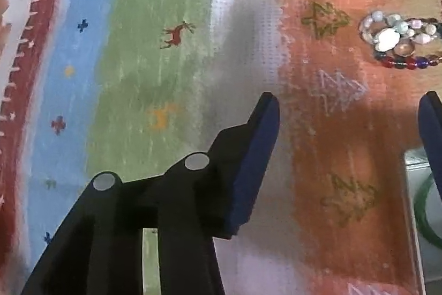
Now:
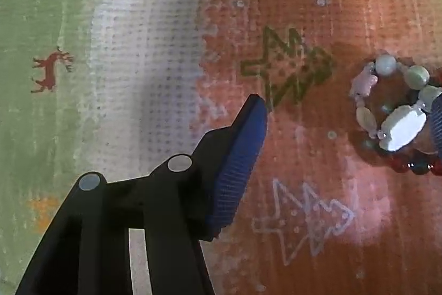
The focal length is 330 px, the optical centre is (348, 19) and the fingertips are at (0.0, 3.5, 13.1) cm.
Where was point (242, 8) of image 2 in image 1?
out of view
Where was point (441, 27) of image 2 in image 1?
out of view
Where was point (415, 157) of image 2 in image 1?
[396, 59]
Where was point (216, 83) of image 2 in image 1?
[288, 28]
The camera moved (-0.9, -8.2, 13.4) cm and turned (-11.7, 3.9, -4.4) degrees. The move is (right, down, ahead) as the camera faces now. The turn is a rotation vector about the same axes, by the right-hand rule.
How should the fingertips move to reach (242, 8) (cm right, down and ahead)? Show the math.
Match in image 1: out of view, so can't triangulate
Depth by eye ≈ 15.2 cm
Right of the camera ≈ -5.1 cm
Down from the camera ≈ -0.5 cm
From the fingertips = (right, down, depth) - fingertips = (-5.1, -0.5, 15.2) - (0.0, 3.5, 13.1) = (-5.1, -4.0, 2.1) cm
Between the fingers? no
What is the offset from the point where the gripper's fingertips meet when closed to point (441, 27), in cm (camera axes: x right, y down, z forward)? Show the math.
Match in image 1: out of view, so can't triangulate
Depth by eye ≈ 16.2 cm
Right of the camera = (x - centre x) × depth / focal length = (441 - 348) × 16.2 / 330 = 4.6 cm
Down from the camera = (y - centre y) × depth / focal length = (27 - 19) × 16.2 / 330 = 0.4 cm
From the fingertips = (right, down, depth) - fingertips = (4.6, 0.4, 16.2) - (0.0, 3.5, 13.1) = (4.6, -3.1, 3.1) cm
Between the fingers? no
